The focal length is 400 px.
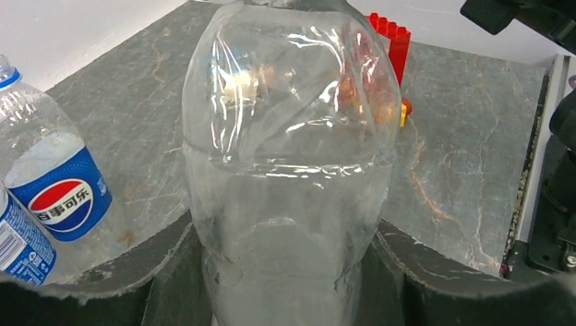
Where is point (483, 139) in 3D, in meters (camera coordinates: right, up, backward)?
(0.247, 0.029, -0.502)

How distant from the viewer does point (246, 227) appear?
0.291 feet

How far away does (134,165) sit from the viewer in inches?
20.25

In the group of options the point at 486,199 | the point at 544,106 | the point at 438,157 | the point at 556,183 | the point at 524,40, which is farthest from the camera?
the point at 524,40

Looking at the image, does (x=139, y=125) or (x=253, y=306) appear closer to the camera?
(x=253, y=306)

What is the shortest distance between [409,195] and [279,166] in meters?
0.392

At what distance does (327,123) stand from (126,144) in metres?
0.514

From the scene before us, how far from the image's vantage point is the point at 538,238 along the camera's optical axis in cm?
38.9

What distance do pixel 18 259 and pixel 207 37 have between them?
0.303 meters

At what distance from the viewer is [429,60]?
0.633m

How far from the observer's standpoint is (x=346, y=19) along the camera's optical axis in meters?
0.089

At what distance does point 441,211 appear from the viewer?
1.411 ft

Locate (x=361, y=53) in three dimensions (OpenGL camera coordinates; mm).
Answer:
(16, 25, -88)

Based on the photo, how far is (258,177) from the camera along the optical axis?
8.5 cm

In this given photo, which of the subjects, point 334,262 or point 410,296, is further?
point 334,262

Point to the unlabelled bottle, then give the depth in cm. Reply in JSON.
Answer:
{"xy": [289, 113], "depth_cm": 8.4}

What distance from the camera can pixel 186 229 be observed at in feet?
0.343

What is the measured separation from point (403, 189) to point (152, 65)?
0.476 m
